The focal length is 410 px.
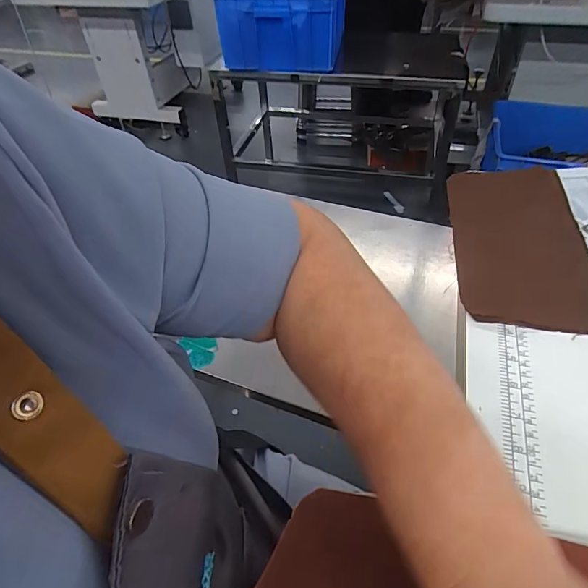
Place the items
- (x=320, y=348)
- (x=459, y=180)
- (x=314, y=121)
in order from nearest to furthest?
(x=320, y=348) → (x=459, y=180) → (x=314, y=121)

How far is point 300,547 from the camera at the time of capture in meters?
0.288

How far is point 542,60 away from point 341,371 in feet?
5.326

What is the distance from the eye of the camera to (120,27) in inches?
66.24

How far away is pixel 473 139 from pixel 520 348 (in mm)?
1883

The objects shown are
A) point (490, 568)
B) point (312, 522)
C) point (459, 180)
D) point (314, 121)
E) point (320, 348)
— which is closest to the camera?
point (490, 568)

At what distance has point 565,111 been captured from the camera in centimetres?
138.0

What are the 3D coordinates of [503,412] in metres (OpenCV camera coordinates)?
(0.152, 0.085, 0.296)

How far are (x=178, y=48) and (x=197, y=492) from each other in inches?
85.77

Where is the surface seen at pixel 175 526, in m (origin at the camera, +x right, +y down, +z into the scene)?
(-0.055, 0.109, 0.201)

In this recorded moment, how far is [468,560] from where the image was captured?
16.9 cm

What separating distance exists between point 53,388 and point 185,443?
79 mm

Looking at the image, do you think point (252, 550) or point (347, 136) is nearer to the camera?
point (252, 550)

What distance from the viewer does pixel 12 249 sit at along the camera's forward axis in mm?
156

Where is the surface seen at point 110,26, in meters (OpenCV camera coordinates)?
(-0.774, -1.133, 1.705)

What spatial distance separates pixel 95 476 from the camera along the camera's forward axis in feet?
0.580

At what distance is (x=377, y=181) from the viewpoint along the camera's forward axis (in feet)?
5.958

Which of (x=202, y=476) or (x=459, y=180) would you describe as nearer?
(x=202, y=476)

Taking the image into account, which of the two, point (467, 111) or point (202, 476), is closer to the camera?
point (202, 476)

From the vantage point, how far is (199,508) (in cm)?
21.7

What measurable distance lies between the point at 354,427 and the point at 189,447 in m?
0.090

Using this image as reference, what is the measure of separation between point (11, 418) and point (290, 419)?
49.7 centimetres

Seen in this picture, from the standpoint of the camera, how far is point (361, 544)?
26.9 centimetres
